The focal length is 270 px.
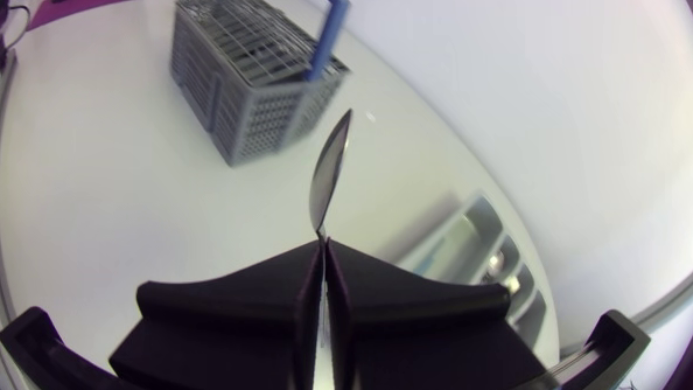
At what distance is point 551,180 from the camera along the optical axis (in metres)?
0.534

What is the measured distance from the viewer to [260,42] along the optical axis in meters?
0.245

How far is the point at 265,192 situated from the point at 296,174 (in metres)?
0.052

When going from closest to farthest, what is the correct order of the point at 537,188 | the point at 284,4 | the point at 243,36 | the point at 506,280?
the point at 243,36, the point at 506,280, the point at 537,188, the point at 284,4

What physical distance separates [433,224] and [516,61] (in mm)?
453

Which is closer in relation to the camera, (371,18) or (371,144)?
(371,144)

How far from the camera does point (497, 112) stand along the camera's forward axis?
22.29 inches

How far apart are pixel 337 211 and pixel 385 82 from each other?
0.417m

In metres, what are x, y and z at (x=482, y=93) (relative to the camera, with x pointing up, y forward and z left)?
(0.245, 0.571, -0.347)

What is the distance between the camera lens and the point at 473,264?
1.174 ft

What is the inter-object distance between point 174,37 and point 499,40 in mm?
662

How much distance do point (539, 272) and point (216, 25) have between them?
0.808 metres

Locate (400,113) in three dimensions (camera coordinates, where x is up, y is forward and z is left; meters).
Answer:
(0.174, 0.550, -0.120)

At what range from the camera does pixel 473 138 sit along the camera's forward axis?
635 mm

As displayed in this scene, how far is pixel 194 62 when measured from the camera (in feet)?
0.796

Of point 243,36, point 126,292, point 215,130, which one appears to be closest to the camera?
point 126,292

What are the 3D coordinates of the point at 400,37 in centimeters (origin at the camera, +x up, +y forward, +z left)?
(43.0, 63.2, -15.8)

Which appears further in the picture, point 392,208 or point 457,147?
point 457,147

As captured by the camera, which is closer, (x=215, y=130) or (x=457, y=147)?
(x=215, y=130)

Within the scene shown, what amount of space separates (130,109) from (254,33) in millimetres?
194

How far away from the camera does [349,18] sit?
688mm

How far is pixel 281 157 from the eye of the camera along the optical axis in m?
0.333

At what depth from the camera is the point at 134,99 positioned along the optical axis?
0.840 feet
